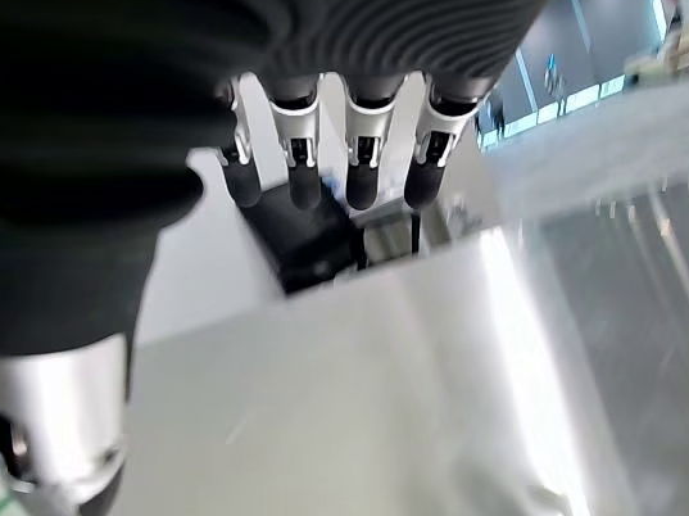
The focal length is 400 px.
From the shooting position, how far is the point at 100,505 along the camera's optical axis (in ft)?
0.221

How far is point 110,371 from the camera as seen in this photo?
61 millimetres

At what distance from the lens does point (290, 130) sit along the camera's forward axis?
0.160m

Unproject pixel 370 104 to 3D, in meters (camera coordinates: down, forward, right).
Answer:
(-0.055, 0.149, 0.009)

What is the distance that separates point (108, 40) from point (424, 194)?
14.7cm

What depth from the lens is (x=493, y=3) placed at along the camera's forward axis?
0.224 ft

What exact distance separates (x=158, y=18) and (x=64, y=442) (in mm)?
60

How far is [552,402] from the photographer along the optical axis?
0.345 meters

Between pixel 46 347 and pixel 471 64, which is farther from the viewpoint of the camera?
pixel 471 64

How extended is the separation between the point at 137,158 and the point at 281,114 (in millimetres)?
109

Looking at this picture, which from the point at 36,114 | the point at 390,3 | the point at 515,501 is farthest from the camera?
the point at 515,501

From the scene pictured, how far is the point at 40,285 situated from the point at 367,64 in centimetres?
6.2

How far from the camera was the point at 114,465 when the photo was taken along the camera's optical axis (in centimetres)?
6.7

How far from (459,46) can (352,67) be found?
0.020m

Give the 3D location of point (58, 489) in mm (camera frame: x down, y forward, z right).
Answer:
(37, 61, -46)

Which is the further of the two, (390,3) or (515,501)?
(515,501)

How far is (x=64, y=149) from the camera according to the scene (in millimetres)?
44

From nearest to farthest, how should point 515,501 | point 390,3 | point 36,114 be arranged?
point 36,114, point 390,3, point 515,501

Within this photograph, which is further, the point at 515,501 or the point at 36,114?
the point at 515,501

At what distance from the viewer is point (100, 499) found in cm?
6.7

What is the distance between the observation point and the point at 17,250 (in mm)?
45

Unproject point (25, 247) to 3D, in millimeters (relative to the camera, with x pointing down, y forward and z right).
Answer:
(-1, 45, -36)
